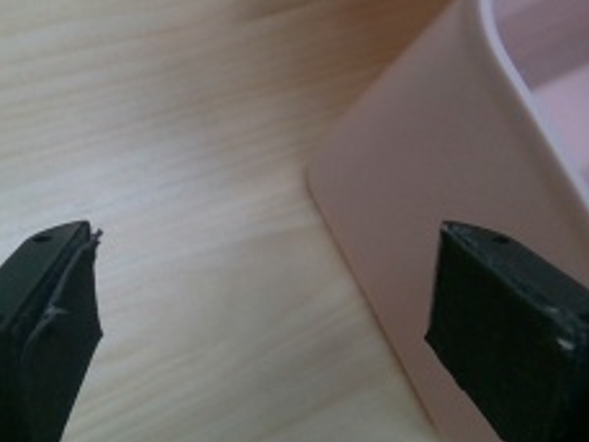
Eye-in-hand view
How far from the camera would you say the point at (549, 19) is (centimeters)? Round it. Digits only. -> 30
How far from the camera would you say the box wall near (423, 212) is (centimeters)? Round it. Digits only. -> 17
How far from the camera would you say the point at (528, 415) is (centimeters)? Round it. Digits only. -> 8
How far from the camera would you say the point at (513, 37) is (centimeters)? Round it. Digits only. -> 29
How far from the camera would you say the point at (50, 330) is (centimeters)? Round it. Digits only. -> 7
